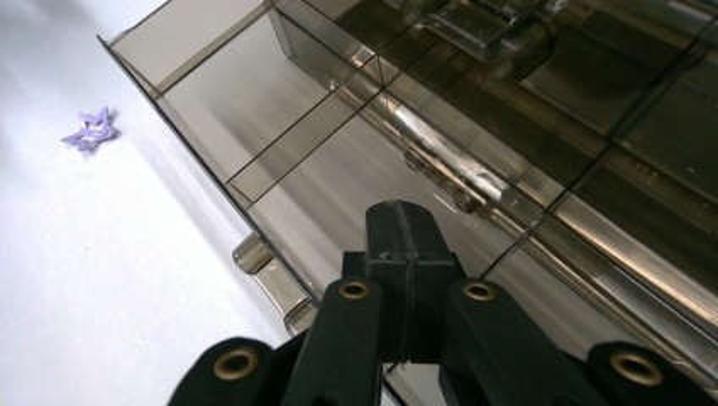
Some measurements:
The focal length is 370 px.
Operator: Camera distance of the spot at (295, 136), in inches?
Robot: Roughly 7.1in from the viewpoint.
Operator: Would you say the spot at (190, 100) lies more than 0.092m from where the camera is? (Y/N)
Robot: Y.
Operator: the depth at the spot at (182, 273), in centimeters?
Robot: It's about 16.0cm away.
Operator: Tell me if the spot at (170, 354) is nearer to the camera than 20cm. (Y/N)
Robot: Y.
